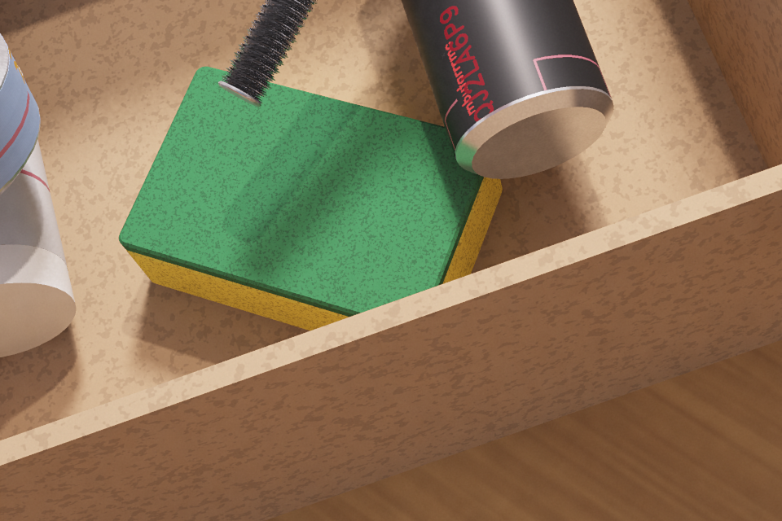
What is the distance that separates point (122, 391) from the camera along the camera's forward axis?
0.536 metres

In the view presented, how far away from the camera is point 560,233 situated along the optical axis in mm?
532

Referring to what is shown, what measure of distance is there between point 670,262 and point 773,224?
0.030m

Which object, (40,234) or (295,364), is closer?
(295,364)

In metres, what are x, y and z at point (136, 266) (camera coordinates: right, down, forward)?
(-0.094, 0.002, 0.556)

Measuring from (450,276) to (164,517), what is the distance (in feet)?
0.400

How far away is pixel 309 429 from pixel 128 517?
0.221 feet

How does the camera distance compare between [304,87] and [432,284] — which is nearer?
[432,284]

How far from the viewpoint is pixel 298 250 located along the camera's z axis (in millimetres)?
506

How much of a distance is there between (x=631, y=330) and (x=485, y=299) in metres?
0.071

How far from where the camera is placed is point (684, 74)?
548mm

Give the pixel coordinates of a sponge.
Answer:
(304, 205)

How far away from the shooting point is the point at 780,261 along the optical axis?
44.3 centimetres

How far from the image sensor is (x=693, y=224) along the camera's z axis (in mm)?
401

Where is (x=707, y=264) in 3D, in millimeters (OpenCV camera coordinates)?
(90, 1, 428)

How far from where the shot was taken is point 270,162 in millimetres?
521

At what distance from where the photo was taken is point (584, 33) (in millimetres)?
482

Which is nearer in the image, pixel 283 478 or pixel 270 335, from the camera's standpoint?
pixel 283 478
